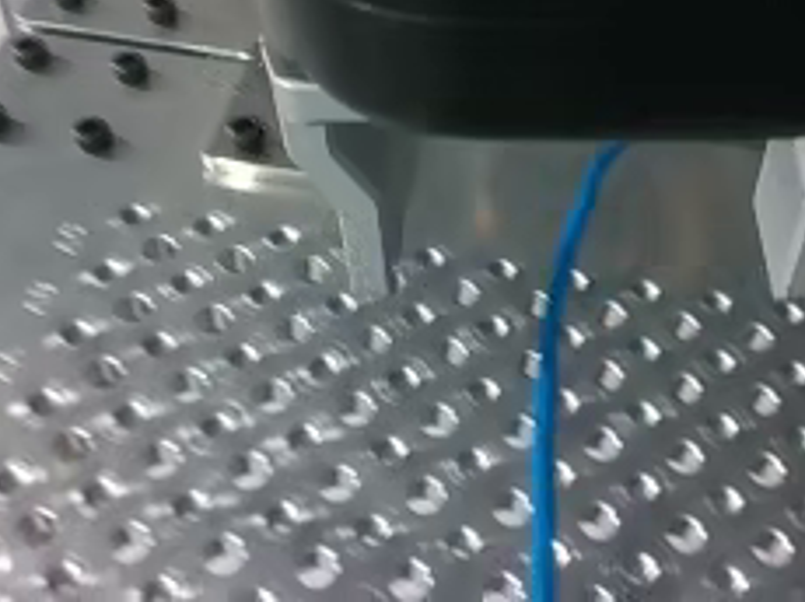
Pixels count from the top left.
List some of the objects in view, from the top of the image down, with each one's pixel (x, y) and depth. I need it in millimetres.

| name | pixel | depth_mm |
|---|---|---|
| black bolt | [29, 54] | 318 |
| black bolt | [131, 68] | 319 |
| black bolt | [92, 134] | 298 |
| black bolt | [246, 134] | 300 |

